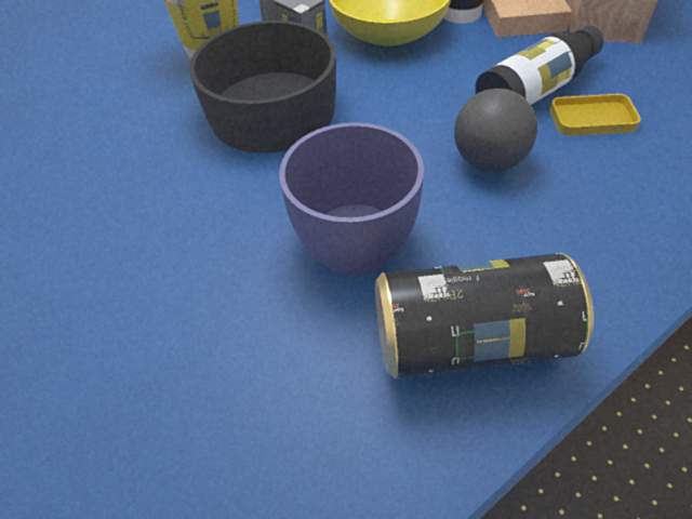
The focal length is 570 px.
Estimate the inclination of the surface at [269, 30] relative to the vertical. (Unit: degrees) Roughly 1 deg
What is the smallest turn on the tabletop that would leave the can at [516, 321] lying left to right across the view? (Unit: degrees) Roughly 6 deg
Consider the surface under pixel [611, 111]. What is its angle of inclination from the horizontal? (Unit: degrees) Roughly 0 deg
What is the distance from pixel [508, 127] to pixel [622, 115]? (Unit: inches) Roughly 6.2 in
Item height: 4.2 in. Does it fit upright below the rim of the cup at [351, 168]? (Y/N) N
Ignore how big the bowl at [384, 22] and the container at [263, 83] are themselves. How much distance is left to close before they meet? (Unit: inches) Roughly 1.9 in
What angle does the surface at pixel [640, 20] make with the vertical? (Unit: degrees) Roughly 0 deg
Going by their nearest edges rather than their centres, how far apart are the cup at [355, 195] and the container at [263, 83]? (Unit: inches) Roughly 2.7 in
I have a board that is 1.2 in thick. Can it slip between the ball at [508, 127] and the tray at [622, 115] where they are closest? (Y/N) Y
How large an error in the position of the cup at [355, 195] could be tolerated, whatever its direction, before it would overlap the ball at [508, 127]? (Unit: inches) Roughly 2.4 in
